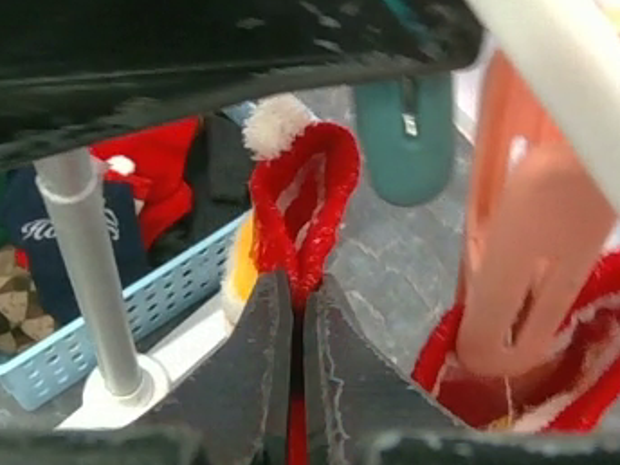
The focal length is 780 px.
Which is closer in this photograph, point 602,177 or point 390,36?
point 602,177

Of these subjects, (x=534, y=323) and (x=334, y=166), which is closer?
(x=534, y=323)

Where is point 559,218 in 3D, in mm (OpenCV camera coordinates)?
(33, -2, 102)

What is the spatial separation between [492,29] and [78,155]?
26.5 cm

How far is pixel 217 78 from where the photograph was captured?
0.094m

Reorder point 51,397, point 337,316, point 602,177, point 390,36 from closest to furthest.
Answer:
point 602,177, point 390,36, point 337,316, point 51,397

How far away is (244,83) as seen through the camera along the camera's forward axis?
0.313ft

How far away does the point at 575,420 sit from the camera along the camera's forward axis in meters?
0.137

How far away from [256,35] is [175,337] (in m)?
0.474

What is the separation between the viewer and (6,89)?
8.5 centimetres

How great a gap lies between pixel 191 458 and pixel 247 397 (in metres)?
0.049

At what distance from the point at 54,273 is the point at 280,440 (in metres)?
0.480

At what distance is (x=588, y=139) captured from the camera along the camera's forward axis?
77 mm

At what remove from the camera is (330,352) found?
4.01 inches

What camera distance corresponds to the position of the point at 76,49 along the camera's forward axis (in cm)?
8.7

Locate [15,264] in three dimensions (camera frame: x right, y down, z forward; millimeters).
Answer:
(-215, 23, 569)

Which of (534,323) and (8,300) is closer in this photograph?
(534,323)

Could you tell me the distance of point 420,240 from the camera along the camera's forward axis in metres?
0.634

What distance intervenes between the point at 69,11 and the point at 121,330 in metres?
0.372

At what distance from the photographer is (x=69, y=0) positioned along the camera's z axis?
0.083 meters

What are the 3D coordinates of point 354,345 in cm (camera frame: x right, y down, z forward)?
(0.6, 1.5, 10.4)

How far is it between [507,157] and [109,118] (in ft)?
0.165

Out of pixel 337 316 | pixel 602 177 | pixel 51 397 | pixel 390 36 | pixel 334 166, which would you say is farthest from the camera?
pixel 51 397
